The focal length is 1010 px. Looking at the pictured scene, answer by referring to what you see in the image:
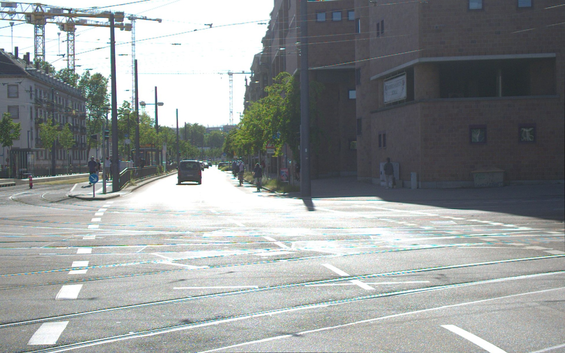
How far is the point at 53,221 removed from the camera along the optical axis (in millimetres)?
27561

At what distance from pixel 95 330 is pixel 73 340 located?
2.15 feet

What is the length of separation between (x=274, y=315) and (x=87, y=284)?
3.79m

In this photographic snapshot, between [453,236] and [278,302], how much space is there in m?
9.08

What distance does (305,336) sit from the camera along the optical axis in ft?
29.2

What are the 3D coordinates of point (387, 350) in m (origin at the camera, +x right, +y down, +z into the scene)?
(0.85, 1.40, 7.98)

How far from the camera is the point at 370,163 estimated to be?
66.8 metres

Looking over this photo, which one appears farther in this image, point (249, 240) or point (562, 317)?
point (249, 240)

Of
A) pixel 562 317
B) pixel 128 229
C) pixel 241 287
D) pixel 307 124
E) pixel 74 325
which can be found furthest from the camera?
pixel 307 124

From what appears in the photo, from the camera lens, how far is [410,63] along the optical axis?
54.7 metres

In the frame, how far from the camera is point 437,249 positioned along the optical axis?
1702 centimetres

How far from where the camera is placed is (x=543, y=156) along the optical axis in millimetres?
49859

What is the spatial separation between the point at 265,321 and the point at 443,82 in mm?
43563

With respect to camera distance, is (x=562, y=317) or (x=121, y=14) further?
(x=121, y=14)

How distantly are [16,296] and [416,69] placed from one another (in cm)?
4557

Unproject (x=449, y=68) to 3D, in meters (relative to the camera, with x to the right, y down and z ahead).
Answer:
(8.83, -5.41, 52.60)

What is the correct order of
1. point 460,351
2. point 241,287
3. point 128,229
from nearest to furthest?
point 460,351 < point 241,287 < point 128,229

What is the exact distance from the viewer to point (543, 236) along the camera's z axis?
18.9 metres

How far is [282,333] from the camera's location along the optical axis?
915 cm

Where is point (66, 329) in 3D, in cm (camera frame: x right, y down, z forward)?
(-208, 151, 979)

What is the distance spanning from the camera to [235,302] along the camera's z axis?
445 inches

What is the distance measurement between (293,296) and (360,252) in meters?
5.33

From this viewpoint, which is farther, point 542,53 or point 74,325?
point 542,53
